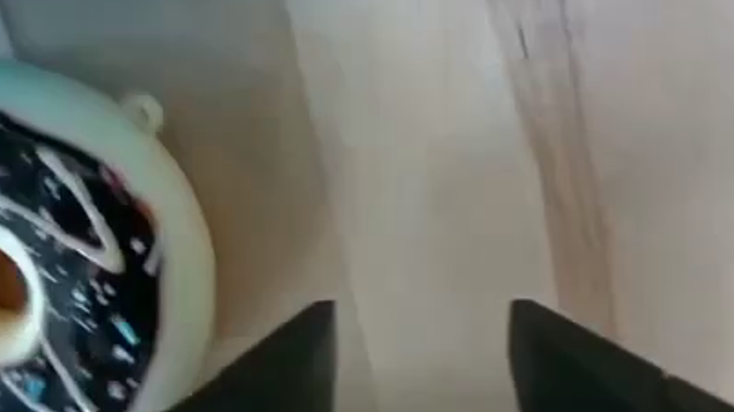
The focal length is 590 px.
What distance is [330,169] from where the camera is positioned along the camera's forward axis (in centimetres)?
12.1

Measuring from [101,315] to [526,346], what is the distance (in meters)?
0.070

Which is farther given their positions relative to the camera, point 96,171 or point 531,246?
point 531,246

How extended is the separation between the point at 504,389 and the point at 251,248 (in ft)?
0.212

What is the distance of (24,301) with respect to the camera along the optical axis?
0.332 feet

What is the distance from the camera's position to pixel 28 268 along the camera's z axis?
0.096 meters

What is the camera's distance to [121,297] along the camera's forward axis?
97mm

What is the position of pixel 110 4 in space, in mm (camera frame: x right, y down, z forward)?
(-49, -39, 114)

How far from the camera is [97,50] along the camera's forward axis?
116mm

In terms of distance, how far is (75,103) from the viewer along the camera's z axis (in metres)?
0.097

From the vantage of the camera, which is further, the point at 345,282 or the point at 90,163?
the point at 345,282

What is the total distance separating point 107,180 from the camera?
3.65 inches

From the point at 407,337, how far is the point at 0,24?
103 mm

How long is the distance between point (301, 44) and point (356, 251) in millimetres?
43

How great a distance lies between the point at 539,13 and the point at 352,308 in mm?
71

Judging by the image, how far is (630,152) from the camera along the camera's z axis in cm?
12.1

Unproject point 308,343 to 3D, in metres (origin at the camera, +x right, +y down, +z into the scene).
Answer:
(-0.008, 0.020, 0.084)

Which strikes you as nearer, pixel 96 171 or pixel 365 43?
pixel 96 171

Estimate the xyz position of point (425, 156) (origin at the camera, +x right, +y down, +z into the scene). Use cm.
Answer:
(1.2, -1.0, 12.1)

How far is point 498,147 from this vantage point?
12.0 cm
